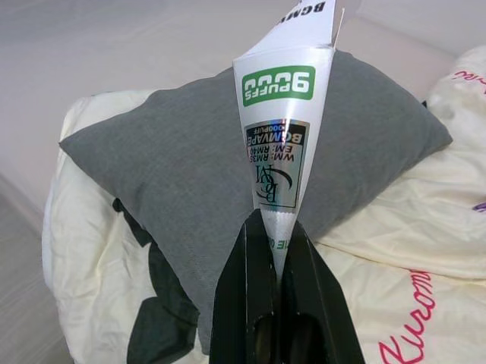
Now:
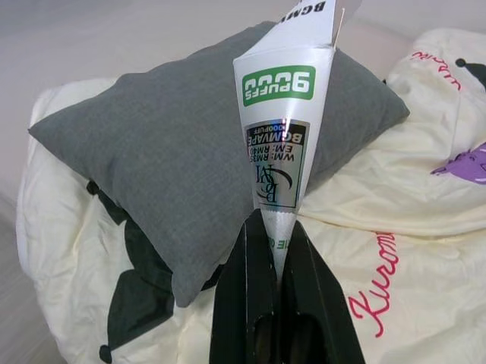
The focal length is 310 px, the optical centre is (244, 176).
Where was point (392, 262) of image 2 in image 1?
[428, 307]
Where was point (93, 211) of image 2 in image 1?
[117, 230]
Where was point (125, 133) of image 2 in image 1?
[155, 157]
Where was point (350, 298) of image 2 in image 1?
[380, 344]
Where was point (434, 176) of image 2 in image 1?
[477, 212]
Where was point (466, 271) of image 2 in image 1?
out of view
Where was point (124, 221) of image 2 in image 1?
[149, 243]
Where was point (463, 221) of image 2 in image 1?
out of view
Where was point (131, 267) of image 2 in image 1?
[154, 294]
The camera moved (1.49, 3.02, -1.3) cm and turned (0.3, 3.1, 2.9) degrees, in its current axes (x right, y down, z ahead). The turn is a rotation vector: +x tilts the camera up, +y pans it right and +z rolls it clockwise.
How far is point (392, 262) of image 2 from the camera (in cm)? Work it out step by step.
Match in image 1: (428, 307)
Lens distortion: small
With the camera's turn undone = (428, 307) rotated by (-0.3, -3.1, -2.9) degrees = (413, 296)
Shift in y = 296 - 262 = 34 px
Pixels from centre = 296 - 176 = 120 px
Depth = (focal length × move down - pixels from centre × move ahead) / shift = (310 × 3.02 - 120 × (-1.3)) / 34 = (936.2 - (-156)) / 34 = 1092.2 / 34 = 32.1 cm
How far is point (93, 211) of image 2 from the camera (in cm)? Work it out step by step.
Match in image 1: (117, 230)
Lens distortion: small
With the camera's turn undone = (117, 230) rotated by (-0.3, -3.1, -2.9) degrees = (100, 240)
Shift in y = 240 - 211 = 29 px
Pixels from centre = 240 - 176 = 64 px
Depth = (focal length × move down - pixels from centre × move ahead) / shift = (310 × 3.02 - 64 × (-1.3)) / 29 = (936.2 - (-83.2)) / 29 = 1019.4 / 29 = 35.2 cm
